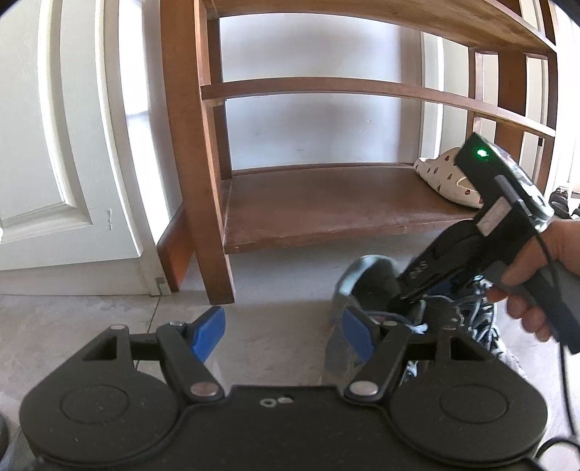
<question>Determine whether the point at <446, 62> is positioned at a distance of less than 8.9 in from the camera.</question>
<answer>no</answer>
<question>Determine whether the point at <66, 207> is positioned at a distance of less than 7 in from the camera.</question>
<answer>no</answer>
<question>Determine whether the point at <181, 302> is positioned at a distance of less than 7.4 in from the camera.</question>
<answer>no</answer>
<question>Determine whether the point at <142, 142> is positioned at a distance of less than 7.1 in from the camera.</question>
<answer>no</answer>
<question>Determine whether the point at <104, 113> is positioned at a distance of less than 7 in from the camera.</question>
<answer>no</answer>
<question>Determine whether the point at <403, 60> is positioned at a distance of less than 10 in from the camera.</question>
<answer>no</answer>
